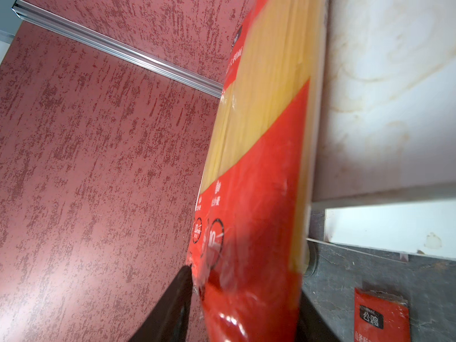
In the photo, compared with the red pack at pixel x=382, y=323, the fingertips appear higher.
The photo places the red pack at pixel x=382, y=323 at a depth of 30.6 centimeters.
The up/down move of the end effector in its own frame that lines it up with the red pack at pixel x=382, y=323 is 26.0 centimeters down.
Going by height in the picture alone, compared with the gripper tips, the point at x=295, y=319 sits lower.
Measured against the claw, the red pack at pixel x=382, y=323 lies right.
